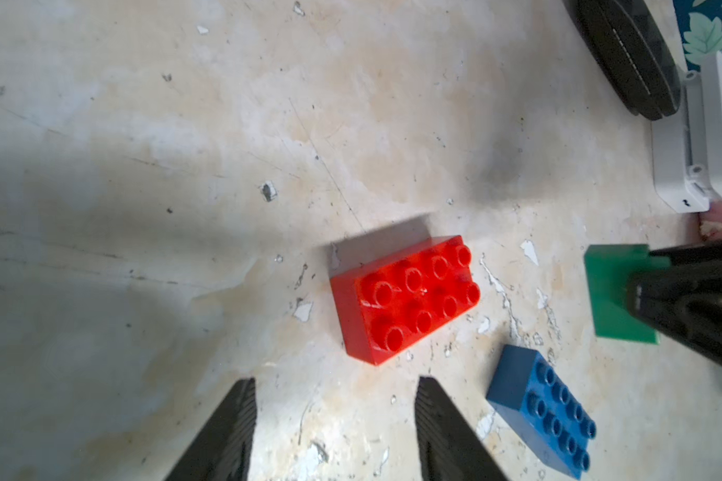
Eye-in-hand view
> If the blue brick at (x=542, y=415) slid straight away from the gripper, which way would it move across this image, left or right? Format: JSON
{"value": "right"}
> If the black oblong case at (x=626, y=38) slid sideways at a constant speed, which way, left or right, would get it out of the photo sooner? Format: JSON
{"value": "right"}
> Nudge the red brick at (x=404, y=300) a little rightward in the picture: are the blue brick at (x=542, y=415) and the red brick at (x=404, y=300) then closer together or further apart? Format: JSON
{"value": "closer together"}
